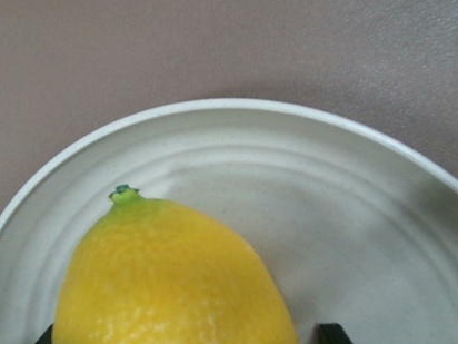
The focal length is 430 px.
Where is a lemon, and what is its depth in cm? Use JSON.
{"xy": [175, 340], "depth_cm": 9.4}
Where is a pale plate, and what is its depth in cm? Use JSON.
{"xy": [372, 239], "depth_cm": 13.6}
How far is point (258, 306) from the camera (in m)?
0.11
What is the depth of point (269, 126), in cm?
13.4
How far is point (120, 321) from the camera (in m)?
0.10
